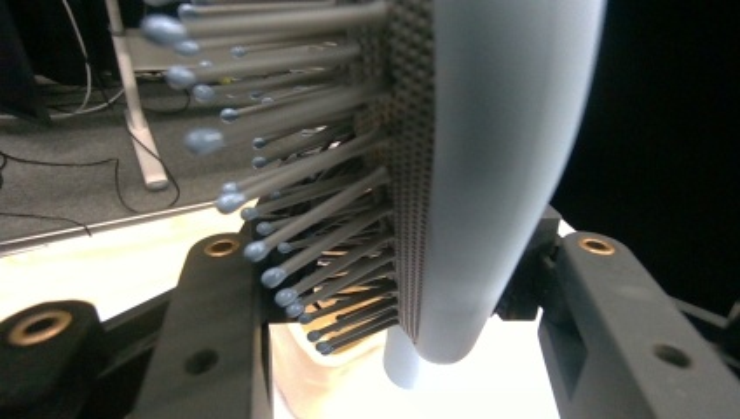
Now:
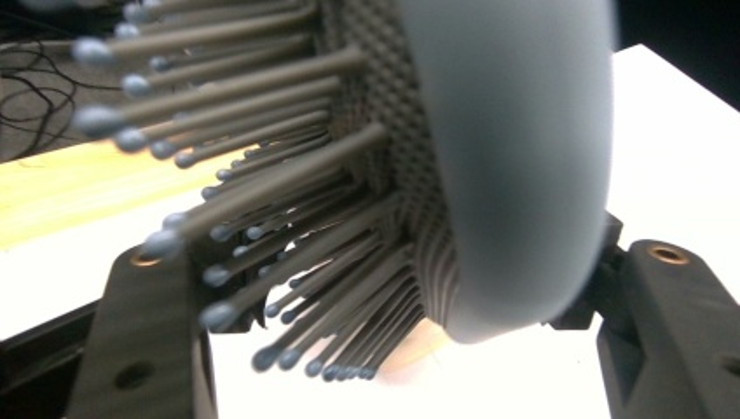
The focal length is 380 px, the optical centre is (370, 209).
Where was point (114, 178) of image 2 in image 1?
[95, 273]
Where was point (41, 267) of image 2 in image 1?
hidden
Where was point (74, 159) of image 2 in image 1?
[59, 256]
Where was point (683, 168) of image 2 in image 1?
hidden
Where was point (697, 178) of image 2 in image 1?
hidden
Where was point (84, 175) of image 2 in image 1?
[68, 270]
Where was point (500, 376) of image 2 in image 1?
out of view
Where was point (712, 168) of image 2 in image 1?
hidden
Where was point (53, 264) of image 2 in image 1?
hidden
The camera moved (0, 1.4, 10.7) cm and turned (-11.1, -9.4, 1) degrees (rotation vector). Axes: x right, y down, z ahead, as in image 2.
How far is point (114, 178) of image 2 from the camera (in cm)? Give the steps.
In image 1: (95, 273)
Lens distortion: small
With the camera's turn undone = (95, 273) rotated by (11.1, 9.4, -1) degrees = (184, 200)
Shift in x = 184 - 114 = 70 px
Pixels from centre = 184 - 370 = -186 px
Depth = (focal length · move right - pixels from centre · move ahead) / shift = (380 · 0 - (-186) · 10.7) / 70 = (0 - (-1990.2)) / 70 = 1990.2 / 70 = 28.4 cm
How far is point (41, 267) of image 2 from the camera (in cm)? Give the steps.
In image 1: hidden, so can't triangulate
Depth ≈ 22.4 cm
